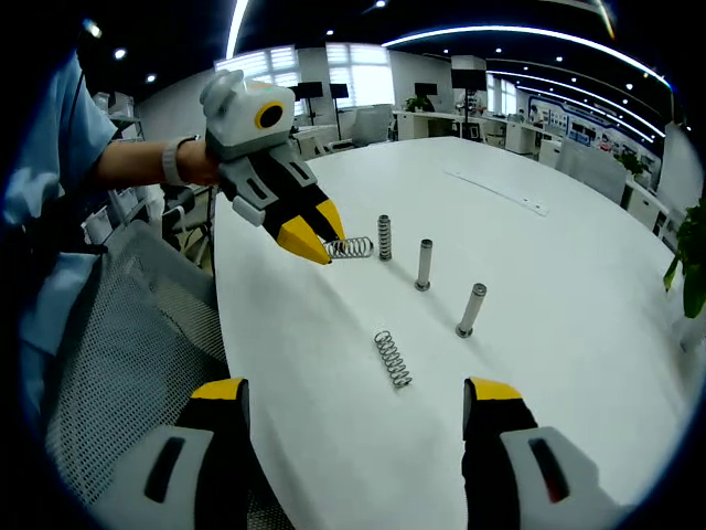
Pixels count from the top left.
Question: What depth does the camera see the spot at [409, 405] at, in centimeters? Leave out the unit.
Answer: 16.3

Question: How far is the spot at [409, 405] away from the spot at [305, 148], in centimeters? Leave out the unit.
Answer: 271.7

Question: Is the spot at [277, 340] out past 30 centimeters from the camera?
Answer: no

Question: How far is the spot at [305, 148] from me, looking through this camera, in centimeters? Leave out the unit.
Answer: 232.3

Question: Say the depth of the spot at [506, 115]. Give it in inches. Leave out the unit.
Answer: 161.2

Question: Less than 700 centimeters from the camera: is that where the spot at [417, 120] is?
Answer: yes

